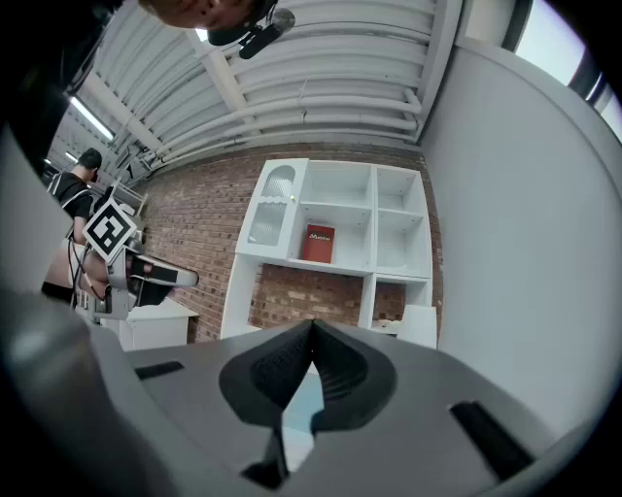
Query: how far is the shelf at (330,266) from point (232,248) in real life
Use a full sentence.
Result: The real-world distance between point (232,248) and the shelf at (330,266) is approximately 0.887 m.
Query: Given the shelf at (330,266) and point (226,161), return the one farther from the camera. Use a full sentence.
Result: Of the shelf at (330,266) and point (226,161), the one farther from the camera is point (226,161).
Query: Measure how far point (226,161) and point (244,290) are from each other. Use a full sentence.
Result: Between point (226,161) and point (244,290), the distance is 1.644 m.
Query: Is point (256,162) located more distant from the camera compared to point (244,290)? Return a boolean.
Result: true
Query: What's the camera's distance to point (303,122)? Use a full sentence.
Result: Looking through the camera, point (303,122) is about 1.125 m away.
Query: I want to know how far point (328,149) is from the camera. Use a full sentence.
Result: In this image, the depth of point (328,149) is roughly 1.314 m.
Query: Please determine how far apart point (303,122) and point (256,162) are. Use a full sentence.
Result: As the crow flies, point (303,122) to point (256,162) is 0.651 m.
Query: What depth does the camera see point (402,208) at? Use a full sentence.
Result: Point (402,208) is at a depth of 0.954 m.
